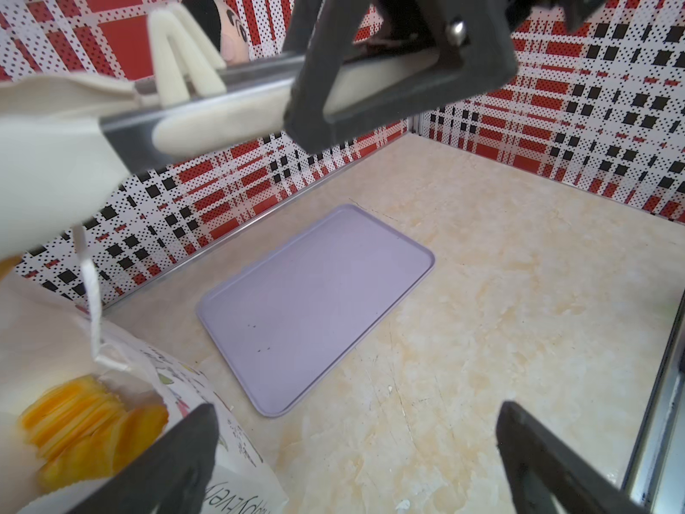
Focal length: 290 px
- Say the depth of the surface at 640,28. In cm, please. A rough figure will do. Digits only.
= 48
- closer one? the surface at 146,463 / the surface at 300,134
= surface at 146,463
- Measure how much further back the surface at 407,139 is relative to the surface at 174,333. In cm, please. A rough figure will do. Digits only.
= 37
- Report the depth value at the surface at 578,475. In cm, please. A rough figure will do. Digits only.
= 6
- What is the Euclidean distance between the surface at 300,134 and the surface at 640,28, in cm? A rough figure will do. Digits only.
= 75
